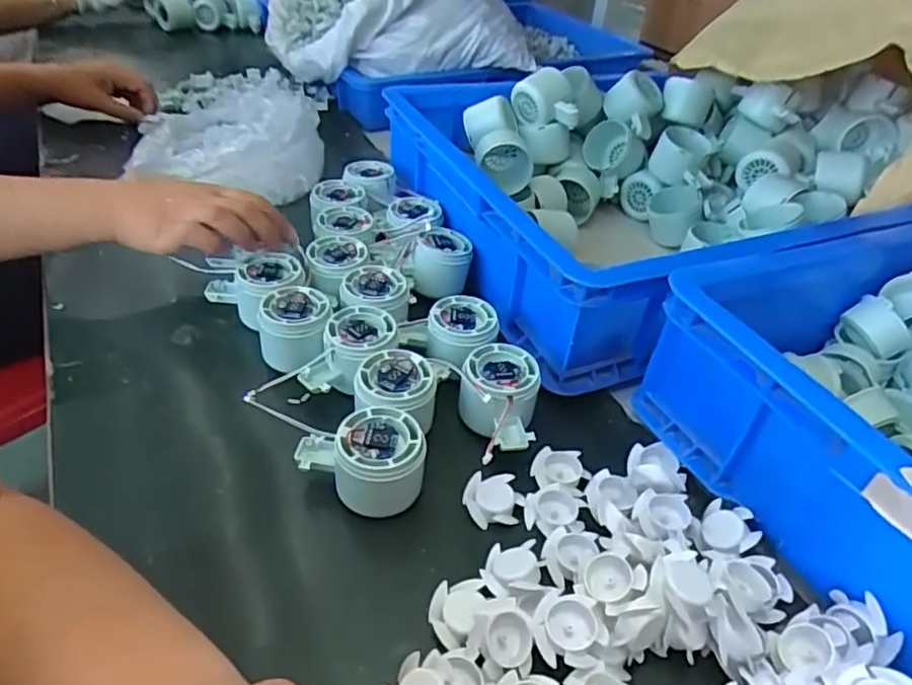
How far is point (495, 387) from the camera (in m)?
0.451
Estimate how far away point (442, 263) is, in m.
0.581
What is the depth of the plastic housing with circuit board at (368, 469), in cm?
42.0
